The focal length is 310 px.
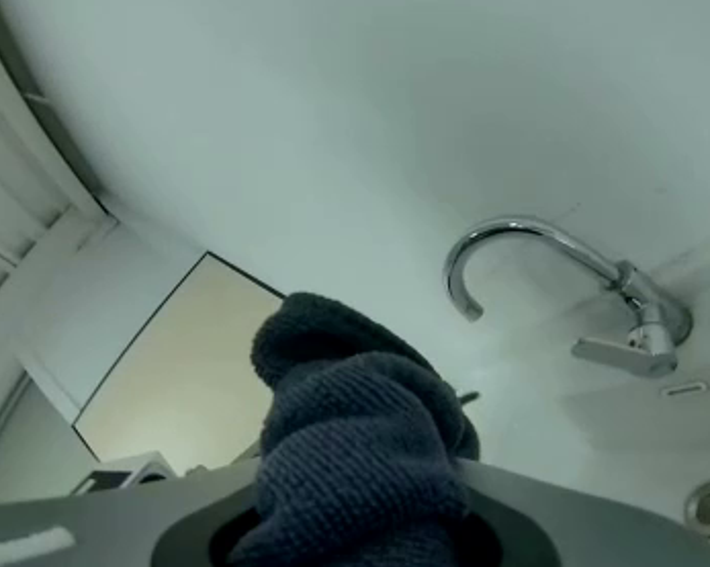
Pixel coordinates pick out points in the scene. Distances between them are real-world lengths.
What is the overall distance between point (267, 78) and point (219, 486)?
1.568ft

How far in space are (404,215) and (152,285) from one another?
1.51 metres

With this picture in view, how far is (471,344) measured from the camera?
0.66 m

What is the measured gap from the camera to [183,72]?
473mm

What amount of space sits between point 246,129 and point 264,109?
0.09 meters

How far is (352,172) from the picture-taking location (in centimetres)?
45.7

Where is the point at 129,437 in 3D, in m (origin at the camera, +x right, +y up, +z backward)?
(-0.828, -0.550, -0.922)

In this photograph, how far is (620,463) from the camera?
0.30 meters

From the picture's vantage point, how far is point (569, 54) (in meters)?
0.19

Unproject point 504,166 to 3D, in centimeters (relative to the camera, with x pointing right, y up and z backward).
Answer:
(16.3, 13.0, -30.8)

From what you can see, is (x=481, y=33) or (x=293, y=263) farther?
(x=293, y=263)

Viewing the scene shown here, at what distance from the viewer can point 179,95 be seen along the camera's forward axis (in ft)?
1.76

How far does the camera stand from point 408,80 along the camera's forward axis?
0.29 meters

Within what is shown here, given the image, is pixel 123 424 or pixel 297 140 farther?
pixel 123 424

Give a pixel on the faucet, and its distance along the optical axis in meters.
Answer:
(651, 314), 0.230 meters

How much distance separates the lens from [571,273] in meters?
0.35

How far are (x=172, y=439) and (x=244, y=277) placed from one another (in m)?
0.65
